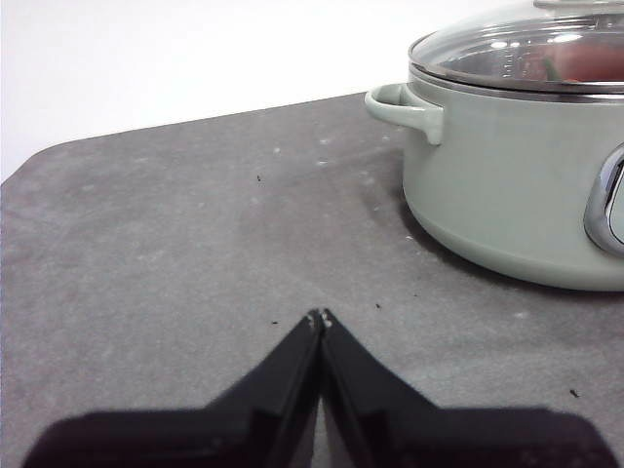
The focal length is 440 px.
distance from camera to pixel (126,181)? I need it in cm. Leave out the unit. 55.7
Can you see the lid? Yep
Distance, pixel (594,209) to pixel (357,321)? I need it in cm. Leave out the unit. 15.6
Find a pot and give the pixel. (508,184)
